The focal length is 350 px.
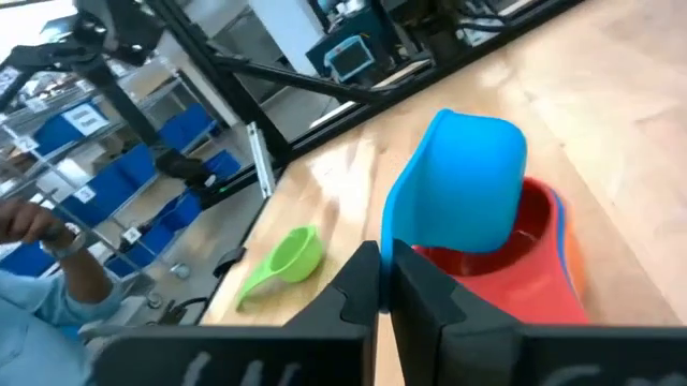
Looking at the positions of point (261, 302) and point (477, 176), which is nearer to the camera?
point (477, 176)

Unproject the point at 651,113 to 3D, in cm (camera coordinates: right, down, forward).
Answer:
(22.3, -5.9, 24.9)

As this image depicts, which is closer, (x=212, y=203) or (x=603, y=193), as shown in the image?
(x=603, y=193)

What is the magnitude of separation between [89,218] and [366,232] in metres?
3.06

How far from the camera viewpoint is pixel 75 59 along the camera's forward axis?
2.136ft

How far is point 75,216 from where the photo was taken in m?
2.58

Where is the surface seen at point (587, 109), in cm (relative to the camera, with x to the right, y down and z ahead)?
(20.7, -7.2, 29.3)

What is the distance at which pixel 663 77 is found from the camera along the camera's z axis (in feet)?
0.88

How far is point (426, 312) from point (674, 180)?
0.23m

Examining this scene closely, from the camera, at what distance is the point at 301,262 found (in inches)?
13.07

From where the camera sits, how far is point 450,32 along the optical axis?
1.715 ft

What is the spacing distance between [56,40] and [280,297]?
648 millimetres

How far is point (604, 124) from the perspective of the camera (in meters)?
0.27

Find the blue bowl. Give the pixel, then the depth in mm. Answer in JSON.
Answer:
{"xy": [456, 183], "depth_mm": 133}

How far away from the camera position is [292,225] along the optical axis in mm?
466

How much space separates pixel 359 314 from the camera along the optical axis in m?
0.06

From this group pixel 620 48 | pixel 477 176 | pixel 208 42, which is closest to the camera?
pixel 477 176

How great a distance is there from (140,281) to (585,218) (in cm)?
341.1
